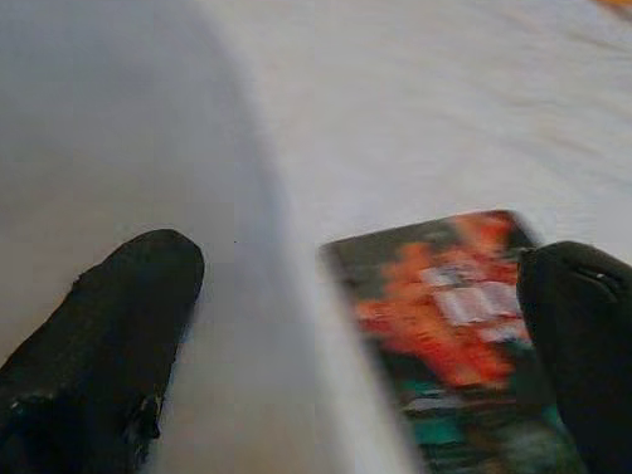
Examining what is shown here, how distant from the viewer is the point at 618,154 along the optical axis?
0.52 meters

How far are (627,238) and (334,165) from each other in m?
0.25

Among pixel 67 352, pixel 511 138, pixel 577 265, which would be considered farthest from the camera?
pixel 511 138

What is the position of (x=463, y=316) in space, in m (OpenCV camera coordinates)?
(0.090, 0.049, 0.318)

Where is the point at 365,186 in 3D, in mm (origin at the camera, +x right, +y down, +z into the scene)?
(41, -40, 422)

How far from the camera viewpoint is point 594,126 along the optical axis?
0.56 m

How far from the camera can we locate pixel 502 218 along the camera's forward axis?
0.38 m

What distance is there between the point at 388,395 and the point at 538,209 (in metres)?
0.24

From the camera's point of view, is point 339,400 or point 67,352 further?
point 339,400

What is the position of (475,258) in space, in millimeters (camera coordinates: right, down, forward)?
(108, 15, 351)

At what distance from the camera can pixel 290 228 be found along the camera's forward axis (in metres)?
0.37

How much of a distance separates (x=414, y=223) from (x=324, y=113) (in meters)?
0.17

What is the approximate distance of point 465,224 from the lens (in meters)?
0.37

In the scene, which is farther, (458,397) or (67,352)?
(458,397)

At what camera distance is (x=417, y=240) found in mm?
359

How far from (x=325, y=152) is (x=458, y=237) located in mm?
145

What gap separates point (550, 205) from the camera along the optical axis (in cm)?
44.0

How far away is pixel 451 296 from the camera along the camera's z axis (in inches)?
12.87

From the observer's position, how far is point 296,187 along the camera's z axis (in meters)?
0.41

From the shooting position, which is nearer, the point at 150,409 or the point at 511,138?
the point at 150,409

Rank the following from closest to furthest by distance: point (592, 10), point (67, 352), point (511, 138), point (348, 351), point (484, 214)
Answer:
point (67, 352), point (348, 351), point (484, 214), point (511, 138), point (592, 10)
